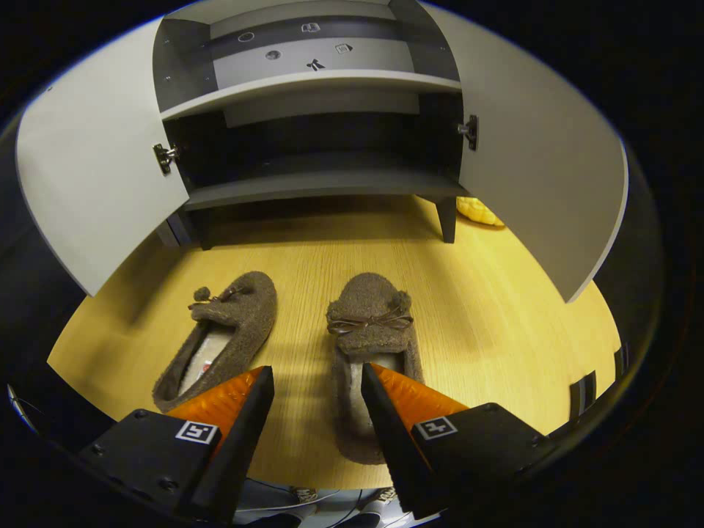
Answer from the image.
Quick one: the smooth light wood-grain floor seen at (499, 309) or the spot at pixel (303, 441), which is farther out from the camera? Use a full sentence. Of the spot at pixel (303, 441) and the smooth light wood-grain floor seen at (499, 309), the more distant from the viewpoint is the smooth light wood-grain floor seen at (499, 309).
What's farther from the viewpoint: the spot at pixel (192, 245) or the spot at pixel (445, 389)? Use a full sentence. Of the spot at pixel (192, 245) and the spot at pixel (445, 389), the one sitting further away is the spot at pixel (192, 245).
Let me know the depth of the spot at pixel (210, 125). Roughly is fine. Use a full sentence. The z-distance from the camera to the spot at pixel (210, 125) is 37 cm.
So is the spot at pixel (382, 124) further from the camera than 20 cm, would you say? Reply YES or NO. YES.
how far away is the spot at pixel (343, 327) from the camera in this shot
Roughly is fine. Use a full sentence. From where the picture was taken, the spot at pixel (343, 327) is about 19 cm away.
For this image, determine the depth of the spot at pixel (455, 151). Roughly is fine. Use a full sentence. In camera coordinates, the spot at pixel (455, 151) has a depth of 31 cm.
